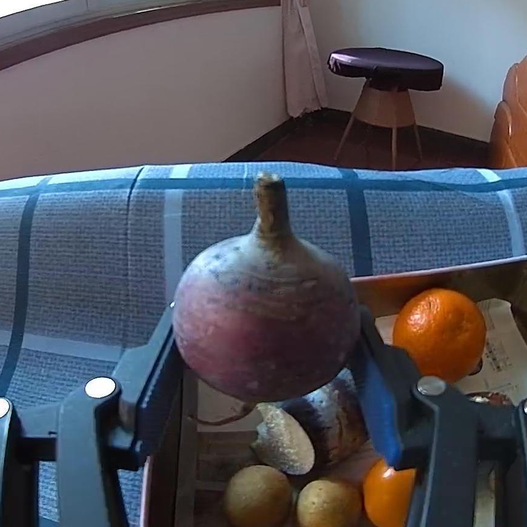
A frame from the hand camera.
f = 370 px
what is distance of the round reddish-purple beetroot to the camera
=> 8.3 cm
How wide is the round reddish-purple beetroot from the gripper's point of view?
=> 4.6 cm
